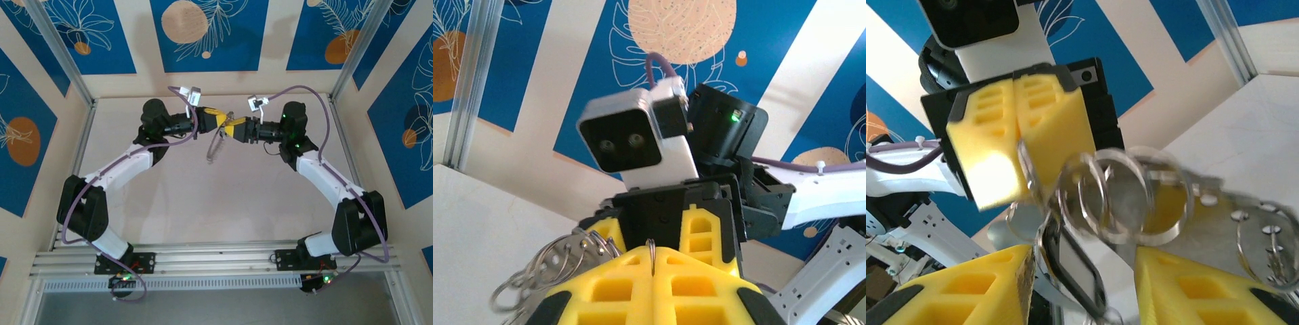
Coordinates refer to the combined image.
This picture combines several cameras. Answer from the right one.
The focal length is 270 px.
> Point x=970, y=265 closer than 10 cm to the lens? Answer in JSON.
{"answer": true}
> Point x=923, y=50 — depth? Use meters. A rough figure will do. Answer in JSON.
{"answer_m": 0.20}
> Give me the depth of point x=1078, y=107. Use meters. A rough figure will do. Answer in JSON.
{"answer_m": 0.09}
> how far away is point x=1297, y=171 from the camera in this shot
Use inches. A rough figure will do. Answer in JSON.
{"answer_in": 17}
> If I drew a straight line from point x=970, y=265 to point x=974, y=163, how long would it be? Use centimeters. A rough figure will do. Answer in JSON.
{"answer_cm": 3}
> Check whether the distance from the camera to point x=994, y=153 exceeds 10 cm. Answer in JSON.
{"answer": false}
